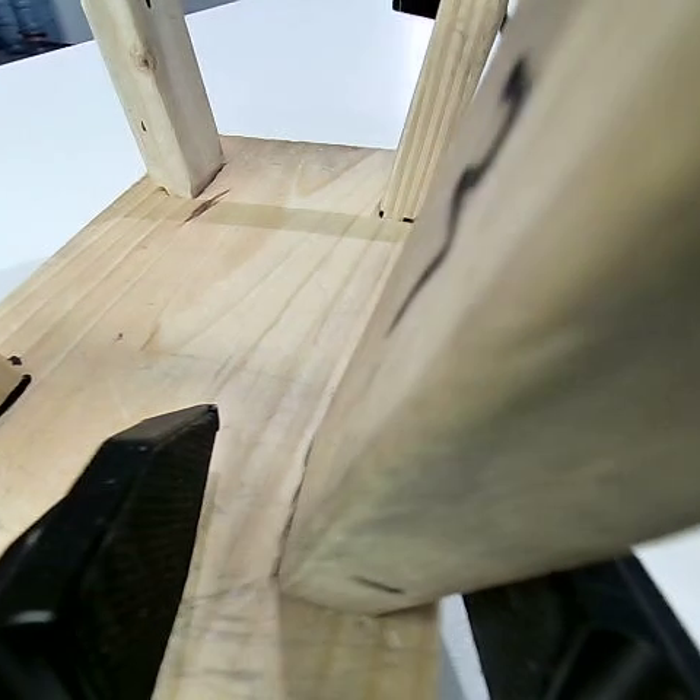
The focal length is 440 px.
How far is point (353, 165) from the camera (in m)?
0.221
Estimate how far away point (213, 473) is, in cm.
10.8
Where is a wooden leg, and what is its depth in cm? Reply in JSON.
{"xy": [140, 35], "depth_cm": 17.7}
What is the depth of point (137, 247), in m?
0.175
